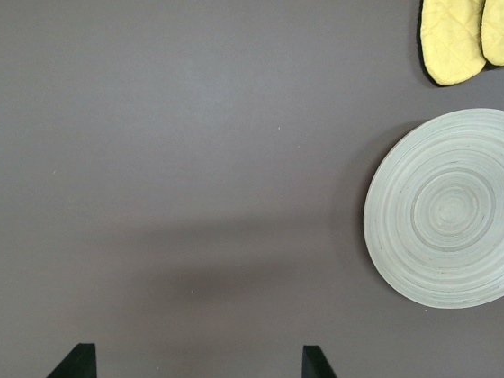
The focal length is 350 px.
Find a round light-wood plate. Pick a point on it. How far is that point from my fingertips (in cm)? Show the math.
Where the fingertips would meet: pixel (201, 351), depth ≈ 16.4 cm
Round light-wood plate: pixel (441, 210), depth ≈ 52.7 cm
Ahead = object depth − fingertip depth = 52.7 − 16.4 = 36.3 cm
Right of the fingertips ≈ 34.2 cm
Down from the fingertips ≈ -7.7 cm
Total distance = √(ahead² + right² + down²) = √(36.3² + 34.2² + (-7.7)²) = 50.5 cm
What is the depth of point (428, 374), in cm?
59.8
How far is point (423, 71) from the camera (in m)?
0.503
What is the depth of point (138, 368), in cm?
58.9
